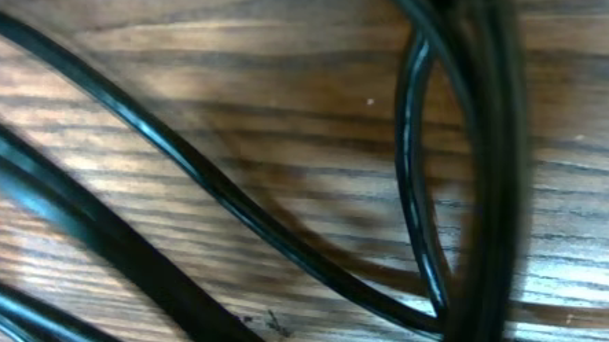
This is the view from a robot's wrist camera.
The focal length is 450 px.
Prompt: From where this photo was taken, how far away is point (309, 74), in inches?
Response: 3.3

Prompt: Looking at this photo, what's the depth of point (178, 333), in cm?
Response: 13.1

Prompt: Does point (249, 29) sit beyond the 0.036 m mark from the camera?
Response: Yes

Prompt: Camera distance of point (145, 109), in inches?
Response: 3.9

